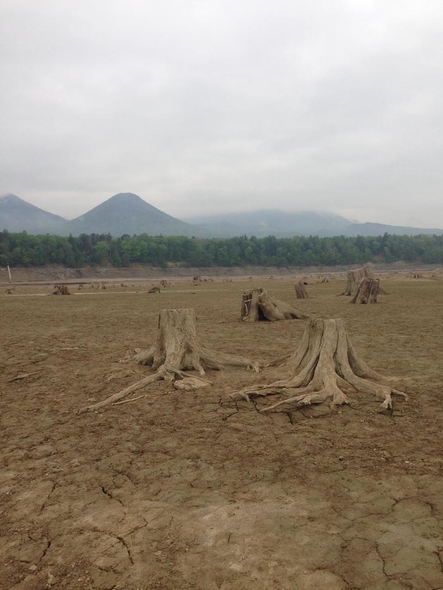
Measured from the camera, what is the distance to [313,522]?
123 inches

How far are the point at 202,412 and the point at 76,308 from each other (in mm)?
17702

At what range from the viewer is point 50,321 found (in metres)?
16.0

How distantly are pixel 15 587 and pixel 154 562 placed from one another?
855mm

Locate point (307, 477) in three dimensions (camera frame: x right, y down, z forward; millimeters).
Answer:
(783, 1657, 3770)

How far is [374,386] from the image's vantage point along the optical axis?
239 inches

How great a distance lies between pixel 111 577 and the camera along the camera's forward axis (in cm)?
265

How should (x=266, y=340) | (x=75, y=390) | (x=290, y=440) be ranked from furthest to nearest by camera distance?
(x=266, y=340), (x=75, y=390), (x=290, y=440)

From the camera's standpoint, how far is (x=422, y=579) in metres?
2.53

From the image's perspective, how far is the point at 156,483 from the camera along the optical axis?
3.78m

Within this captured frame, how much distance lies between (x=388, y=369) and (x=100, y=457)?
17.3 feet

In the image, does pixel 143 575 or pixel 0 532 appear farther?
pixel 0 532

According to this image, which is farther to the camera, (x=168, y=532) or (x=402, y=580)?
(x=168, y=532)

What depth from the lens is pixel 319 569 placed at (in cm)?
265

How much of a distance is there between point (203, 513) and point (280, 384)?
314cm

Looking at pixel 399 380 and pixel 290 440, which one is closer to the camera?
pixel 290 440

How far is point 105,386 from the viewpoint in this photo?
691 centimetres

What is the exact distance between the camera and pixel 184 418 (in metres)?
5.38

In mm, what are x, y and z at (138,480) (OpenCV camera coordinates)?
(-762, 1718, 3840)

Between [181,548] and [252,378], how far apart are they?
4.18m

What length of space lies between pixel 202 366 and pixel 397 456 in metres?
4.18

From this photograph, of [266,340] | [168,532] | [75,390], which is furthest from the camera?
[266,340]

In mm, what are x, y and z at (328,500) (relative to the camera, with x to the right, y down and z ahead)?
(870, 1678, 3395)
